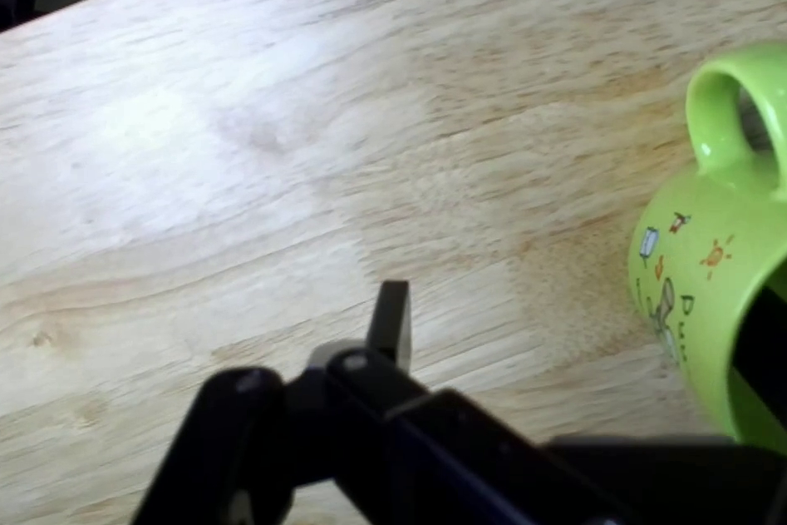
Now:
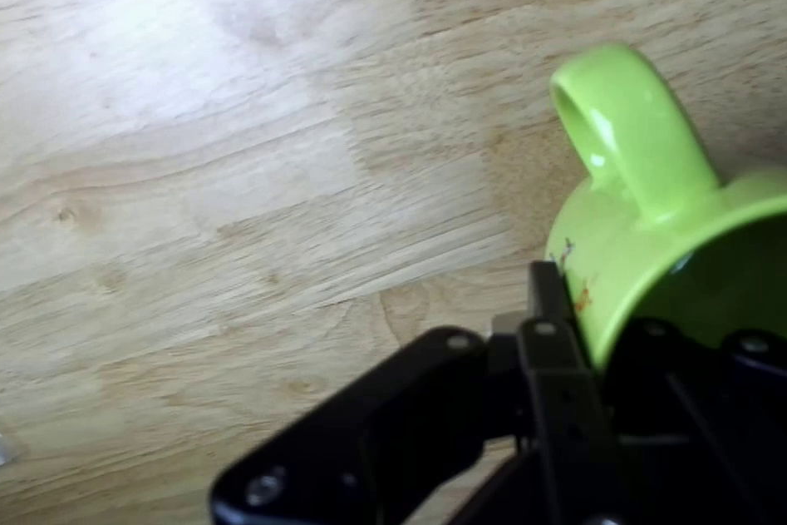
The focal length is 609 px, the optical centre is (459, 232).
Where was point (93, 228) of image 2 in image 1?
[71, 354]
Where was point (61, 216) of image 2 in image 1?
[35, 341]
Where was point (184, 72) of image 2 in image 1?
[176, 182]
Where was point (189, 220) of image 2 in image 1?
[180, 342]
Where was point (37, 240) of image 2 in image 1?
[9, 367]
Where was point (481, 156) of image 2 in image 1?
[507, 265]
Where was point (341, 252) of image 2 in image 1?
hidden
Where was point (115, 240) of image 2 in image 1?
[95, 366]
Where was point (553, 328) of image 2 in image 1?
on the gripper
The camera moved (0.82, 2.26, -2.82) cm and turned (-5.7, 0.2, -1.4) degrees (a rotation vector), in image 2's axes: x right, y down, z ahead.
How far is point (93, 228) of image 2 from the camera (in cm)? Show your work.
Same point in image 1: (71, 354)
Lens distortion: small
Without the rotation = (71, 354) rotated by (5.7, -0.2, 1.4) degrees = (71, 283)
Parallax in y = 283 − 228 = 55 px
Pixels from centre = 283 − 232 = 51 px
Depth = (focal length × move down − pixels from centre × move ahead) ÷ parallax = (609 × 2.26 − 51 × (-2.82)) ÷ 55 = (1376.34 − (-143.82)) ÷ 55 = 1520.16 ÷ 55 = 27.6 cm
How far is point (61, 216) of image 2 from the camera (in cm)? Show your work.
Same point in image 1: (35, 341)
Lens distortion: small
Without the rotation = (35, 341) rotated by (5.7, -0.2, 1.4) degrees = (35, 269)
Parallax in y = 269 − 216 = 53 px
Pixels from centre = 269 − 232 = 37 px
Depth = (focal length × move down − pixels from centre × move ahead) ÷ parallax = (609 × 2.26 − 37 × (-2.82)) ÷ 53 = (1376.34 − (-104.34)) ÷ 53 = 1480.68 ÷ 53 = 27.9 cm
